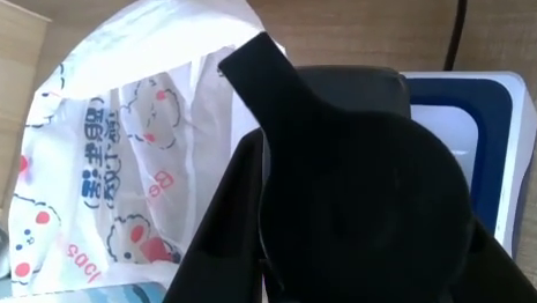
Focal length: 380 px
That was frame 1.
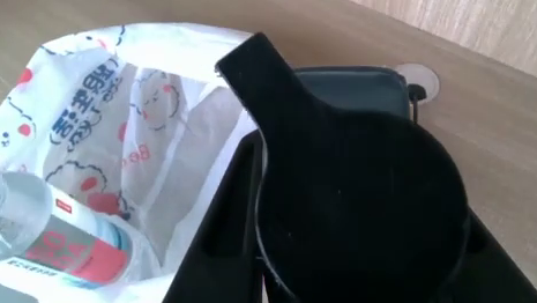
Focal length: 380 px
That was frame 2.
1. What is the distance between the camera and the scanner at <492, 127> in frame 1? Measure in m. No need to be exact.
0.15m, roughly.
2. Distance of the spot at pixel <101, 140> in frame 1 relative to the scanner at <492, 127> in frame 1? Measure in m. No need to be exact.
roughly 0.36m
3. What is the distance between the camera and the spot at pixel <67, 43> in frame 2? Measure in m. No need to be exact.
Depth: 0.40m.
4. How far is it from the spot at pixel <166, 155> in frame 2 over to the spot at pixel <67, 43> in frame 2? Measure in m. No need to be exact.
Roughly 0.15m.
